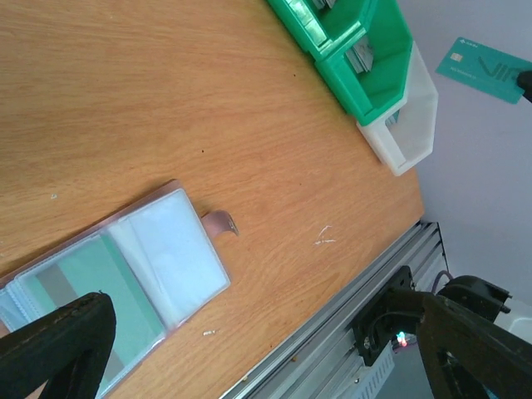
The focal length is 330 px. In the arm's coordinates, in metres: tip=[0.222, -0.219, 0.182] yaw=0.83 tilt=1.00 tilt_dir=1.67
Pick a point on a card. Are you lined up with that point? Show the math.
Card: pixel (477, 66)
Going straight down, the gripper lands at: (82, 286)
Offset right in the image ≈ 0.306 m
Offset up in the image ≈ 0.228 m
Image right, in the arm's axes = (cos(yaw), sin(yaw)) = (cos(0.83), sin(0.83)) = (0.675, 0.738)
Image up, in the arm's axes = (-sin(yaw), cos(yaw)) = (-0.738, 0.675)
Move = offset right × image right + offset up × image up = 0.306 × (0.675, 0.738) + 0.228 × (-0.738, 0.675) = (0.038, 0.380) m
Goal = tip + move = (0.222, -0.219) + (0.038, 0.380) = (0.260, 0.161) m
Length of the move = √(0.038² + 0.380²) = 0.382 m
Lined up (within 0.02 m)? 0.382 ≥ 0.02, so no
